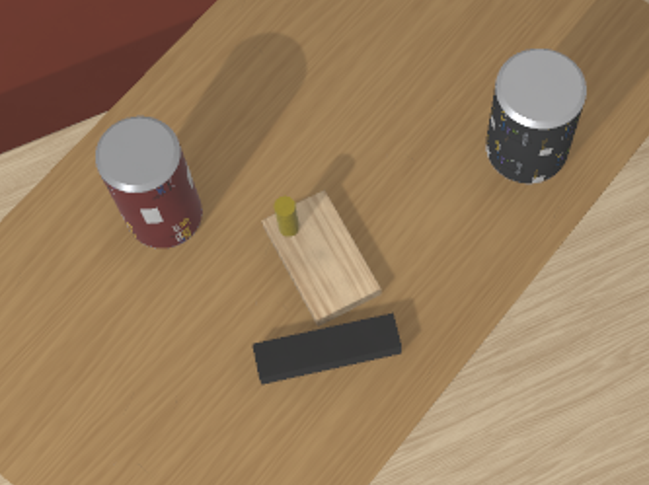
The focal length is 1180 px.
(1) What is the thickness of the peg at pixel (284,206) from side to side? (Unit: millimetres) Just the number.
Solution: 18
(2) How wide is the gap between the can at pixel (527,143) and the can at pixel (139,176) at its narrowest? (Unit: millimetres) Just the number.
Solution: 256
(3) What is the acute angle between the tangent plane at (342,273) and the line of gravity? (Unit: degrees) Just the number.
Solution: 90
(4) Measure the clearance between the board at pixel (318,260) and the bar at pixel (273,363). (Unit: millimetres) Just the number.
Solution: 9
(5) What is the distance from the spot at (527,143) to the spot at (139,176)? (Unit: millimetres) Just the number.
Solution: 313
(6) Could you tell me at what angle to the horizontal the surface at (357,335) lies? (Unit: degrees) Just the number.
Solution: 0
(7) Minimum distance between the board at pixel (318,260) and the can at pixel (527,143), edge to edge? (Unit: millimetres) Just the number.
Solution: 144
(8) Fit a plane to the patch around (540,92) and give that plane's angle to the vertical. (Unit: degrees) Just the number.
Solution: 90
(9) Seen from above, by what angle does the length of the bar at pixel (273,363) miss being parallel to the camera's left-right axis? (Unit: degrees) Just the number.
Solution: 12
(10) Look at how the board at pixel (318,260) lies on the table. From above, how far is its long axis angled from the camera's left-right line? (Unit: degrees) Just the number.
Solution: 63
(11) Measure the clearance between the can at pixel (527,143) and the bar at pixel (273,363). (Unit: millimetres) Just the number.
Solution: 165
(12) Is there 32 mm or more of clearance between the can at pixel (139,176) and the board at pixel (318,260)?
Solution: yep
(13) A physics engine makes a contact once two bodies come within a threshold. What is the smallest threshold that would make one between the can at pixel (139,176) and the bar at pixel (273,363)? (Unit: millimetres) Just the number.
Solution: 116
